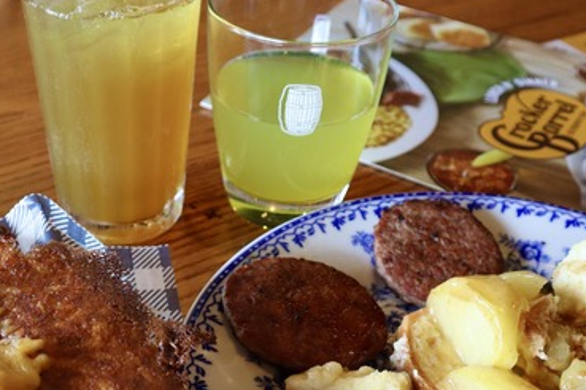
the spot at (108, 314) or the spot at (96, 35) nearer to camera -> the spot at (108, 314)
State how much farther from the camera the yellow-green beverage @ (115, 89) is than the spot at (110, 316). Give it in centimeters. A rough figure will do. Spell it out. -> ten centimetres
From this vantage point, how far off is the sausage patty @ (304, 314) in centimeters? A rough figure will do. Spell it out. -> forty-five centimetres
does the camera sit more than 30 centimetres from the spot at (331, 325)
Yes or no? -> yes
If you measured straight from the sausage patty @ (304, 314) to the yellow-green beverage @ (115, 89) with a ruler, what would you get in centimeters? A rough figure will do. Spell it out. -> thirteen centimetres
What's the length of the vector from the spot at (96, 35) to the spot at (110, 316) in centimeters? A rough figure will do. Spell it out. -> fifteen centimetres
